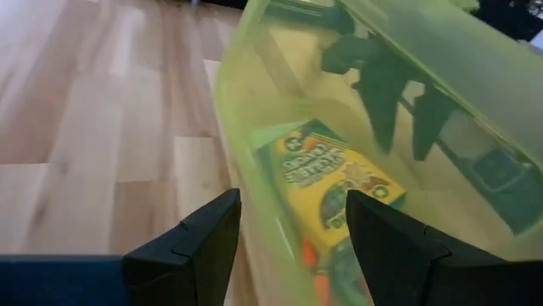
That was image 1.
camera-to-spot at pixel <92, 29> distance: 32.7 centimetres
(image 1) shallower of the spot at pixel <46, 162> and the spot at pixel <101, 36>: the spot at pixel <46, 162>
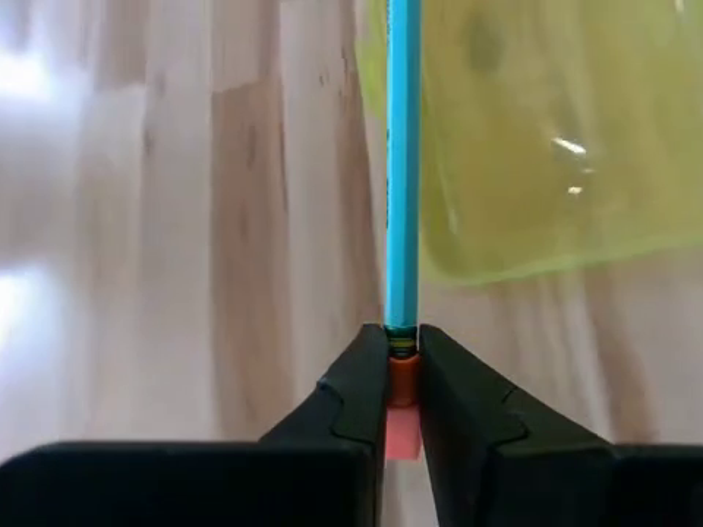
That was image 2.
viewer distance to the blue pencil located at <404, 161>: 9.4 centimetres
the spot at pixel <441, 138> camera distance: 22.8 centimetres
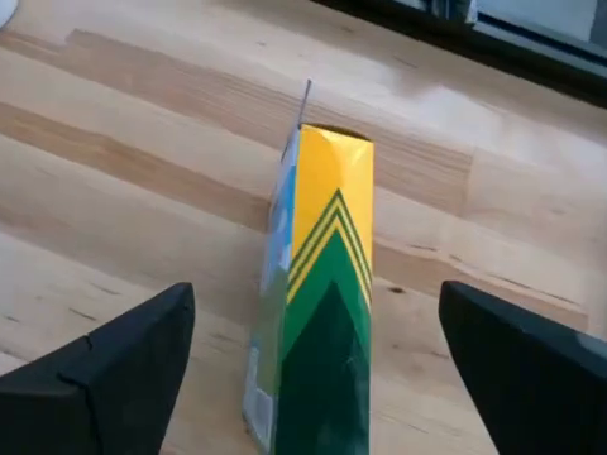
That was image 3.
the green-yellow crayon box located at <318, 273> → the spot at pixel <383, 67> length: 16.4 centimetres
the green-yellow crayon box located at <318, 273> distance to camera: 11.4 centimetres
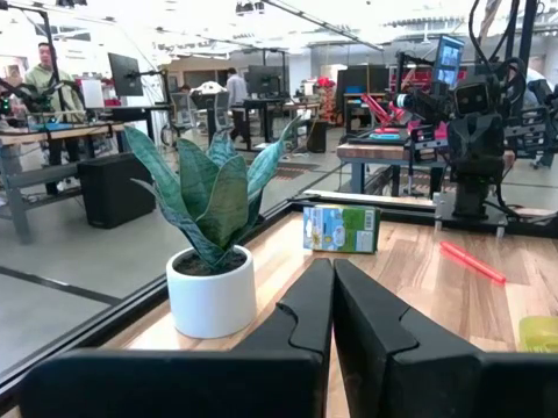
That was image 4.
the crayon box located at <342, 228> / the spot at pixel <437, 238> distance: 18.8 centimetres
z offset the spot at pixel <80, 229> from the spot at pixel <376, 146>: 180.4 centimetres
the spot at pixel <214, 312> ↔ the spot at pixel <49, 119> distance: 386.8 centimetres
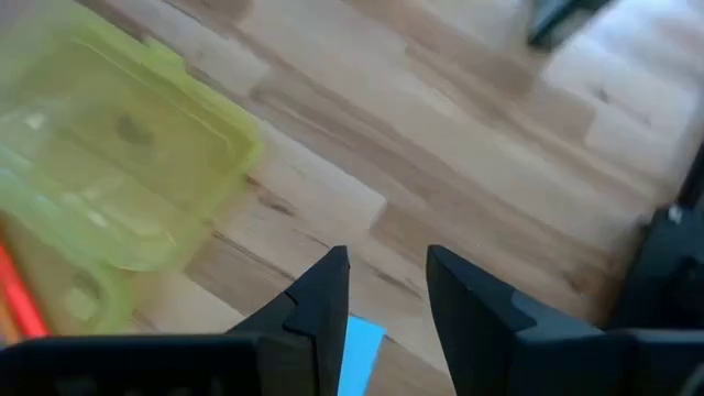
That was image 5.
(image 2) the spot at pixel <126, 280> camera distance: 25.2 centimetres
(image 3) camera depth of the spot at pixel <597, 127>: 24.0 centimetres
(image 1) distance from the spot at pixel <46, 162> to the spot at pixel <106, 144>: 4.1 centimetres
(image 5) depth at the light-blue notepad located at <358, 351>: 25.7 centimetres
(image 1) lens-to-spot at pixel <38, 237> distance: 16.1 centimetres
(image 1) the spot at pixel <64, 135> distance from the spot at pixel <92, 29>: 18.4 centimetres
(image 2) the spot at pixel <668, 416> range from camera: 17.5 centimetres
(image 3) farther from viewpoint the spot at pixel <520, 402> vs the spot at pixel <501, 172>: the spot at pixel <501, 172>
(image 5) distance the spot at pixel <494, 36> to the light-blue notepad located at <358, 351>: 28.9 centimetres
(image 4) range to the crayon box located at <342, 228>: 60.2 centimetres
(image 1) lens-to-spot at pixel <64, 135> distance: 21.5 centimetres
